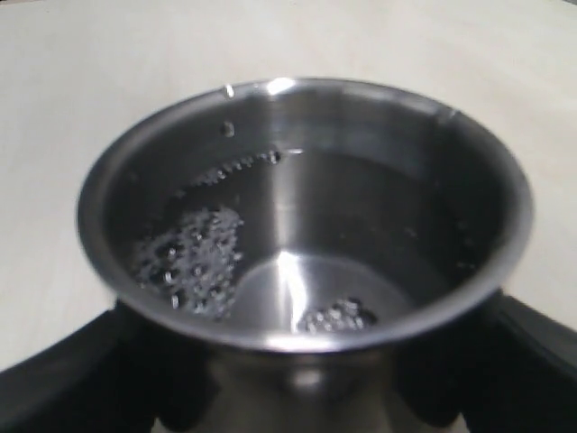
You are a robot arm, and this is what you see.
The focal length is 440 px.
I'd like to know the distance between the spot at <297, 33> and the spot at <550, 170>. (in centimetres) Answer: 24.3cm.
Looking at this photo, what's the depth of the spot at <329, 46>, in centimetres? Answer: 36.3cm.
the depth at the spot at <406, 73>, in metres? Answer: 0.317m.
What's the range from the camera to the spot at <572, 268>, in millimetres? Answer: 172mm.
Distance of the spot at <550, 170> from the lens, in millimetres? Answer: 222mm.
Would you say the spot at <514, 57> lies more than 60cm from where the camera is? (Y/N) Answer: N.
